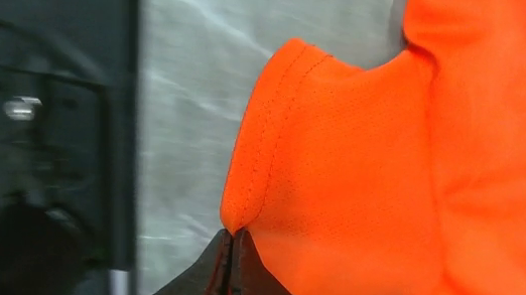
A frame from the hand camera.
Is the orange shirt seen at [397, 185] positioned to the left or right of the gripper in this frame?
Right.
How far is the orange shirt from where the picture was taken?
6.8 in.
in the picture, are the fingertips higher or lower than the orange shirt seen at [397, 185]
Lower.
